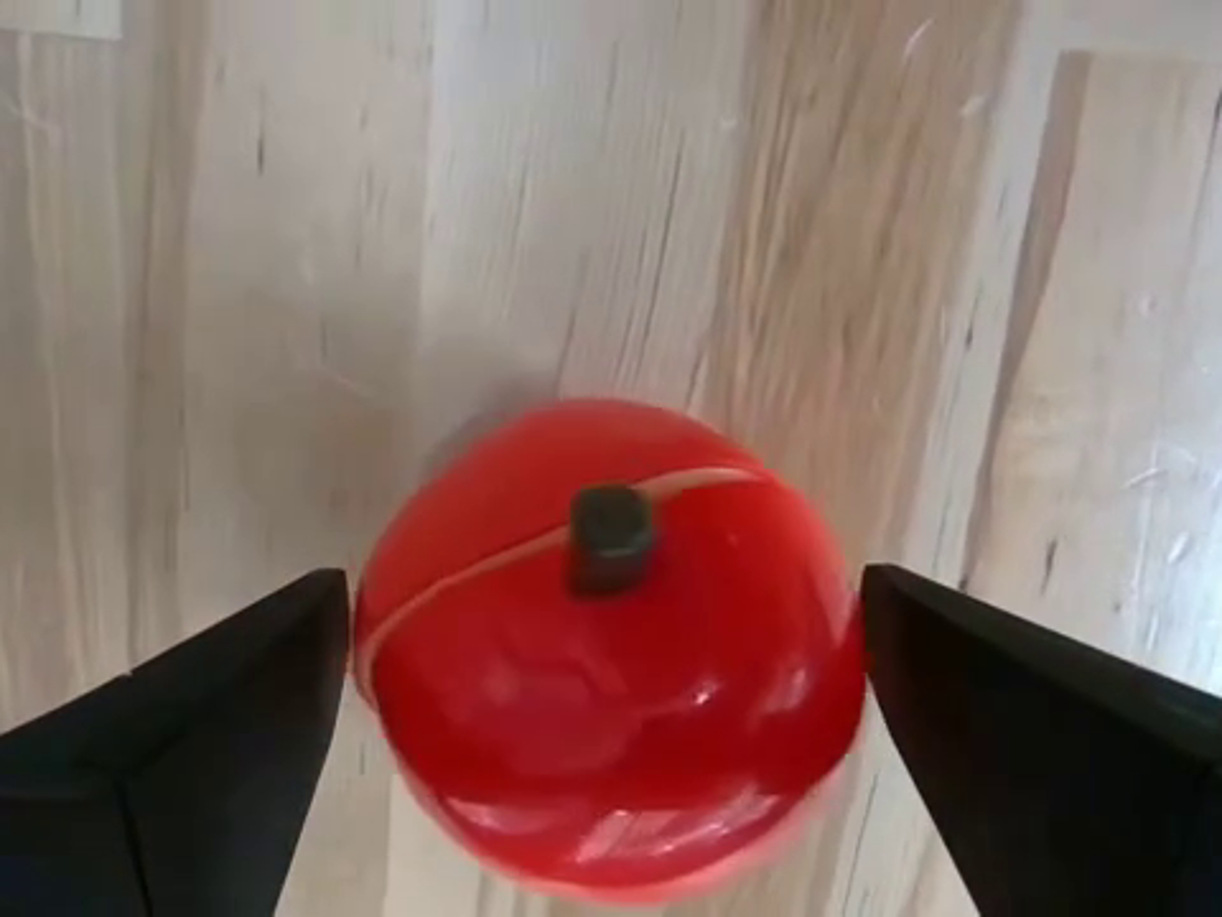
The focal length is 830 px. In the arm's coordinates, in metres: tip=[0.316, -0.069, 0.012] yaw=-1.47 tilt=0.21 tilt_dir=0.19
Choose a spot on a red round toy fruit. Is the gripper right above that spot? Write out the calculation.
Red round toy fruit: at (612, 658)
Where the gripper would land: (613, 602)
Error right in the picture ≈ -0.002 m
Error up in the picture ≈ 0.001 m
Picture right, in the arm's axes = (cos(yaw), sin(yaw)) = (cos(-1.47), sin(-1.47)) = (0.101, -0.995)
Picture up, in the arm's axes = (-sin(yaw), cos(yaw)) = (0.995, 0.101)
Move = error right × picture right + error up × picture up = -0.002 × (0.101, -0.995) + 0.001 × (0.995, 0.101) = (0.001, 0.002) m
Target = tip + move = (0.316, -0.069) + (0.001, 0.002) = (0.317, -0.067) m
Distance to move = √(0.001² + 0.002²) = 0.002 m
Lined up (within 0.02 m)? 0.002 < 0.02, so yes
